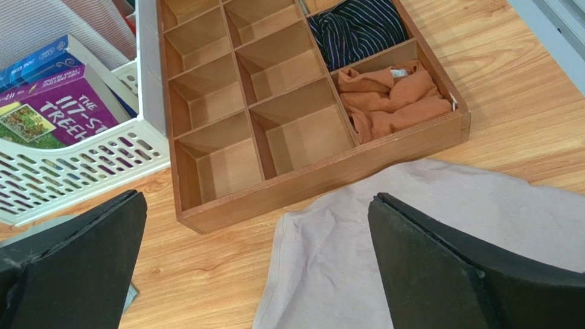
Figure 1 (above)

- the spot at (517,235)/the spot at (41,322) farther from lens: the spot at (517,235)
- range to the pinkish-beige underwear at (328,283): 0.327 meters
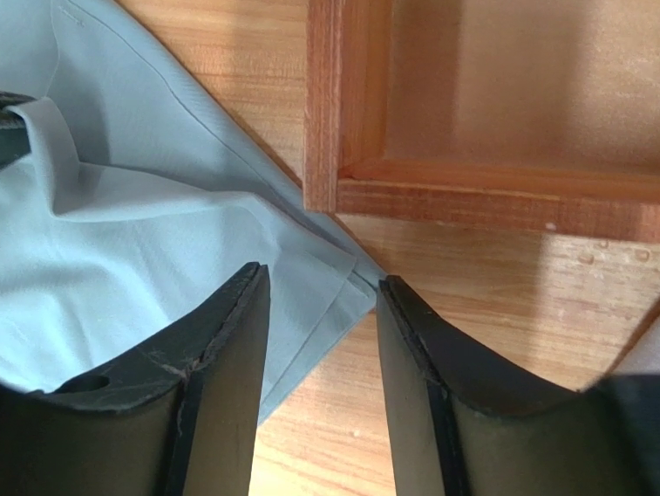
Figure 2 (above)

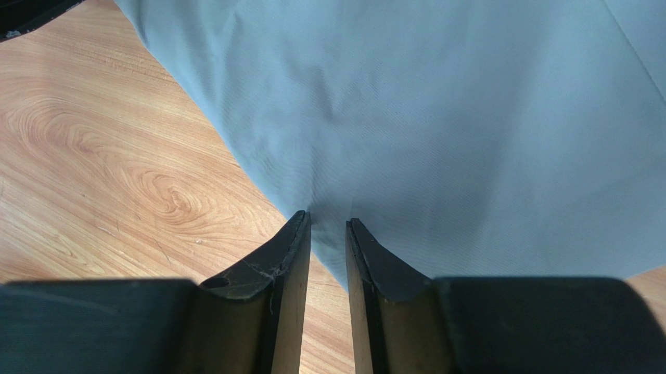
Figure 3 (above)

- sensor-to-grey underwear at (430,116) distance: 0.128 meters
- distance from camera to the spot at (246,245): 0.182 meters
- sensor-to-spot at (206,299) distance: 0.040 meters
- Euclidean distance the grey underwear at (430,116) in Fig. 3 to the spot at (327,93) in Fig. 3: 0.043 meters
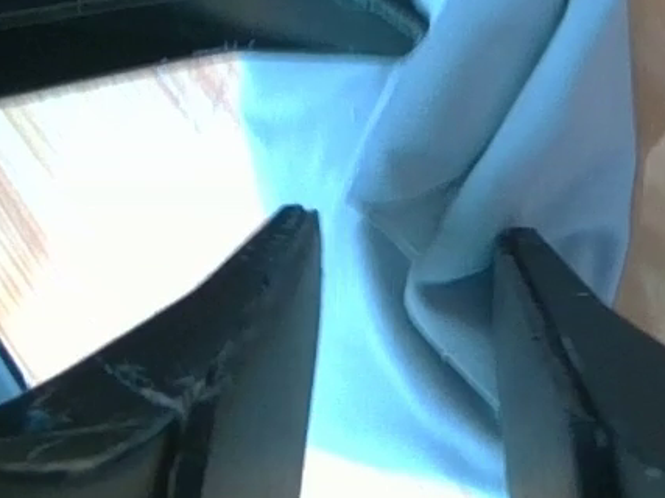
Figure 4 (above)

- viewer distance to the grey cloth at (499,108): 0.137 meters
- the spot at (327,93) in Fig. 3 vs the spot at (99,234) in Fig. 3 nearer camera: the spot at (327,93) in Fig. 3
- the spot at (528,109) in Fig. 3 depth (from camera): 0.115 meters
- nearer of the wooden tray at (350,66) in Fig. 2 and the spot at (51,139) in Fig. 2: the wooden tray at (350,66) in Fig. 2
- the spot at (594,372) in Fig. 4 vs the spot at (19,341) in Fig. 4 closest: the spot at (594,372) in Fig. 4
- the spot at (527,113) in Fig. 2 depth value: 0.131 meters
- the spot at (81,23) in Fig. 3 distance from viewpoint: 0.186 meters
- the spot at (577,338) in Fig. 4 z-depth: 0.096 meters
